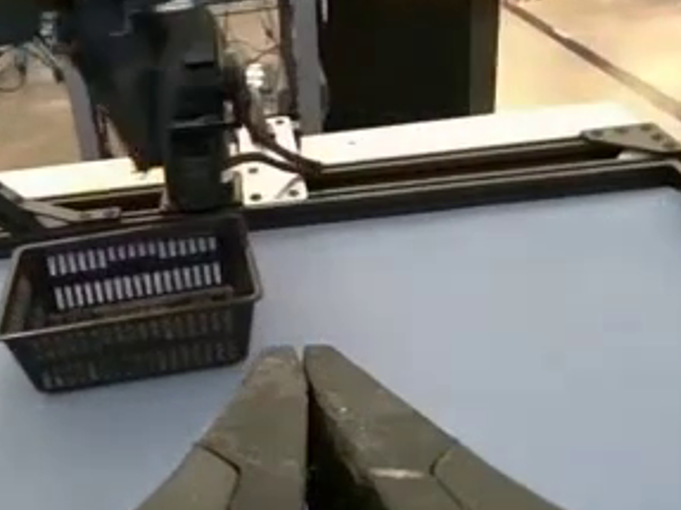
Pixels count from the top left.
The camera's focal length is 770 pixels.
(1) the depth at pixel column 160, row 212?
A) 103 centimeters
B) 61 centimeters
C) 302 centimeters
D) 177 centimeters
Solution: B
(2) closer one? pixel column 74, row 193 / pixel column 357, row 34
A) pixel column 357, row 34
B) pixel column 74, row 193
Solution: B
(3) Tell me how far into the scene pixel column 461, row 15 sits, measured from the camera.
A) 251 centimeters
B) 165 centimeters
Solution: A
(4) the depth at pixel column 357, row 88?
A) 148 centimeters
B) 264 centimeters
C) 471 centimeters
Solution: B
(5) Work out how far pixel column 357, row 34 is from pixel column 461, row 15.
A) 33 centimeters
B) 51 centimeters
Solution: A
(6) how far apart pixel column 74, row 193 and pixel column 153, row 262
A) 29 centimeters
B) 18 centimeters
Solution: B
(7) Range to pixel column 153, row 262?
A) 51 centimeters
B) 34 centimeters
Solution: A
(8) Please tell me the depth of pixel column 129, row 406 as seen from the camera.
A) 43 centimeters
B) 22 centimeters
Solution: A
